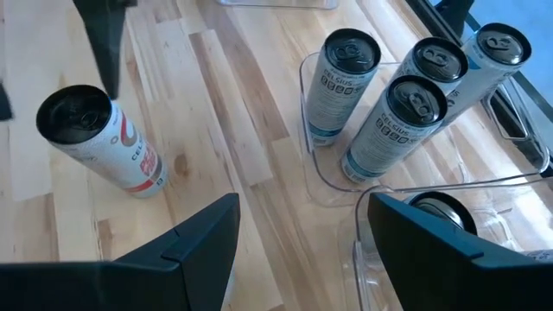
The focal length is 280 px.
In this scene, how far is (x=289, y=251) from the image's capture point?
0.338 metres

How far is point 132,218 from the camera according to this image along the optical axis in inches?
13.39

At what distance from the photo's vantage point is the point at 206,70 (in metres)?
0.434

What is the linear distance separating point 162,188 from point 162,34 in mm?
264

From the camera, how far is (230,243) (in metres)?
0.090

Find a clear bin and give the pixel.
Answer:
[467, 190]

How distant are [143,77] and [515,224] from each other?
1.850 ft

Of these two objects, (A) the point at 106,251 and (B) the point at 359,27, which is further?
(B) the point at 359,27

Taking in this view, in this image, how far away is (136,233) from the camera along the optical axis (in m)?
0.333

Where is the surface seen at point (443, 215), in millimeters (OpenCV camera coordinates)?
(118, 44, 204)

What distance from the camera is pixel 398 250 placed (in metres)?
0.084

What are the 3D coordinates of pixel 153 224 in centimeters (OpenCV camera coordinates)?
(-15.7, 8.3, 33.9)

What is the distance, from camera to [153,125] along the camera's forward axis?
1.282 feet

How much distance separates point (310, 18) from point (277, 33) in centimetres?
7.0

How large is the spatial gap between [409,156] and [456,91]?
0.113m

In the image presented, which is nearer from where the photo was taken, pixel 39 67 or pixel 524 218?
pixel 524 218

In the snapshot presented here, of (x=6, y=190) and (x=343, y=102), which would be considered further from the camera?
(x=6, y=190)

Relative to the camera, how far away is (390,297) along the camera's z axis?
1.073 feet
